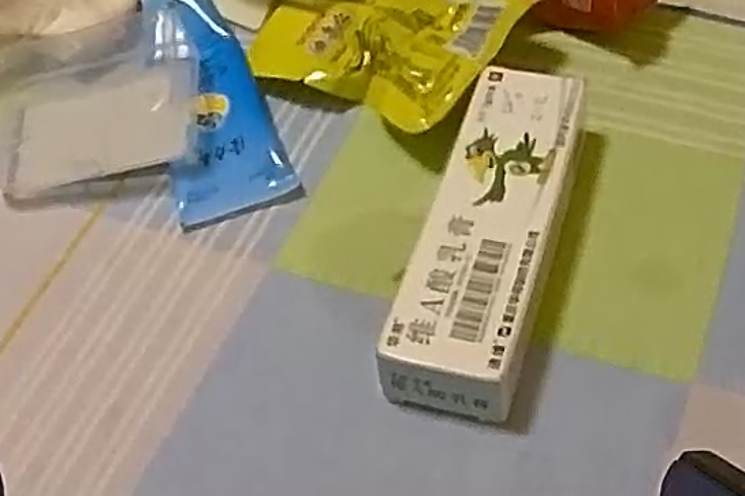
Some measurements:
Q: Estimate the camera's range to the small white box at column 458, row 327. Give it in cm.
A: 29.7
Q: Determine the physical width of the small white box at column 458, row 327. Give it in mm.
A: 40
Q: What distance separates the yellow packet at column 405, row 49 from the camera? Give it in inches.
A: 15.3
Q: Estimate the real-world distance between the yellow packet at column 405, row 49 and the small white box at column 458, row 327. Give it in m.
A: 0.132
